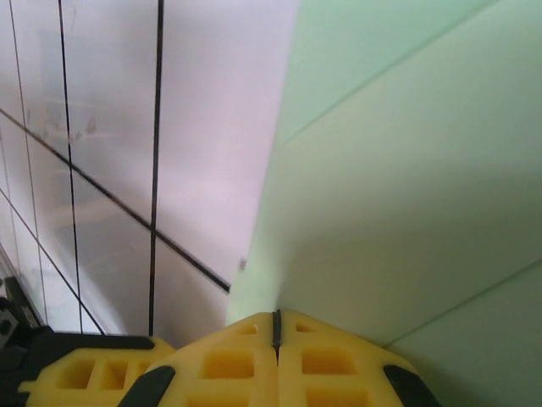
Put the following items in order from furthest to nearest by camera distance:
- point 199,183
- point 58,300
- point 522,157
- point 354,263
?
1. point 58,300
2. point 199,183
3. point 354,263
4. point 522,157

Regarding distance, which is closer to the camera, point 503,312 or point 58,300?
point 503,312

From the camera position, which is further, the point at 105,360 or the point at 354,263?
the point at 105,360

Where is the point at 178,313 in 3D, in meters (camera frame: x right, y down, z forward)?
(-0.039, 0.044, 0.139)

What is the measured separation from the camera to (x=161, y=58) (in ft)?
0.382

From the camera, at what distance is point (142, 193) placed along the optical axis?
14.3 cm

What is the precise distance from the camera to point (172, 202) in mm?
127

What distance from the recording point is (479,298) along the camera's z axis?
60 mm

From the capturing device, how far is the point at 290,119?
0.082 m

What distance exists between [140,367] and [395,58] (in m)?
0.122

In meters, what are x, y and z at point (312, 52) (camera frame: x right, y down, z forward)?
(0.010, -0.035, 0.075)

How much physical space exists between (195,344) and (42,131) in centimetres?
22.7

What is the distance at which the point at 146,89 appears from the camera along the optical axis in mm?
127

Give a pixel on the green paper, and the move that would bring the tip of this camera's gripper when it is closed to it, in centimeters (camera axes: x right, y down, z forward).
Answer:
(407, 170), offset (2.5, -4.2, -2.8)

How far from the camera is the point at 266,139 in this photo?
8.9 centimetres

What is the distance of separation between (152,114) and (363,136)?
0.088 m

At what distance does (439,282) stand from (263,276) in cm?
5.0

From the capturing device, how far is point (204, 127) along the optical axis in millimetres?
106
